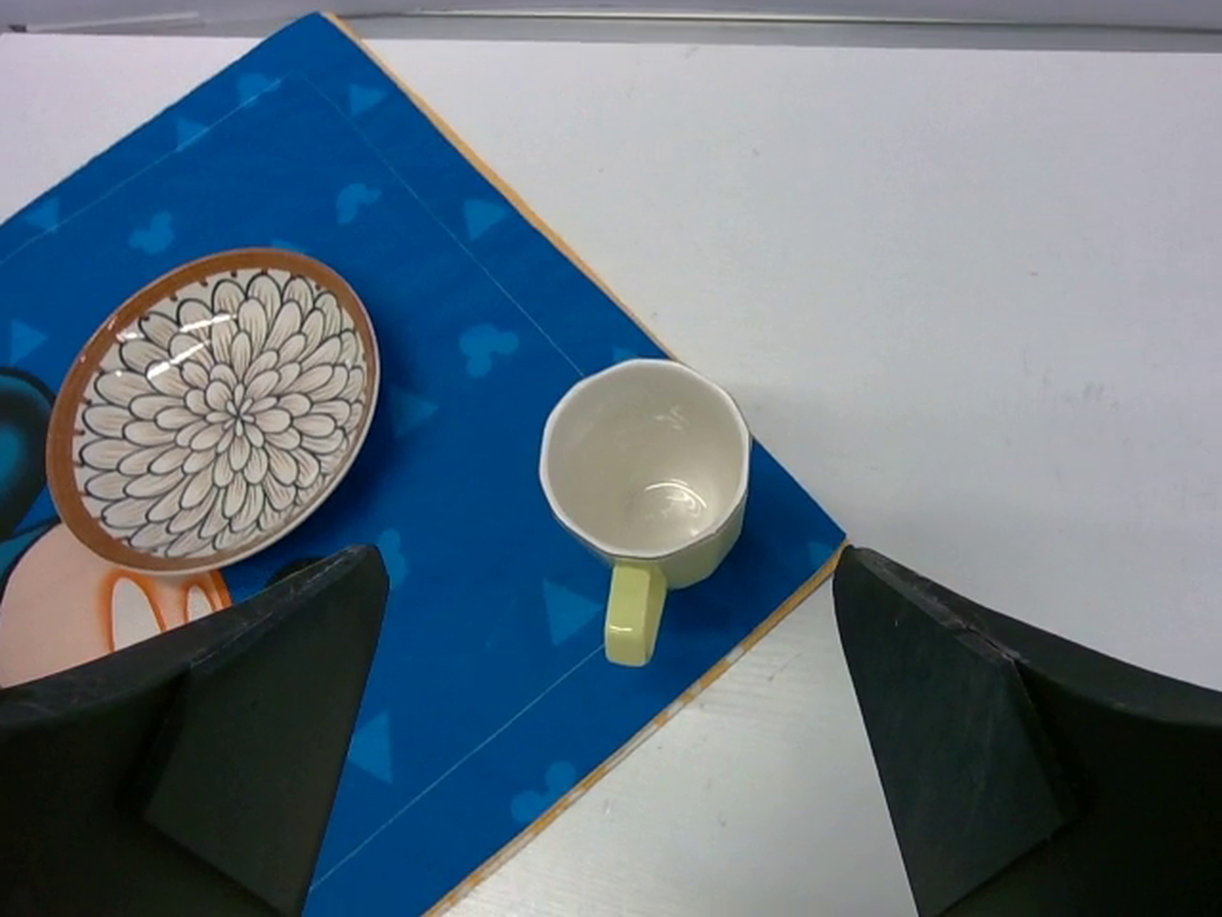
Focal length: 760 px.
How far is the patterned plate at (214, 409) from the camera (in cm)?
41.9
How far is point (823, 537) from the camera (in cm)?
37.5
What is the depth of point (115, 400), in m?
0.46
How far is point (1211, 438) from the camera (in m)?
0.36
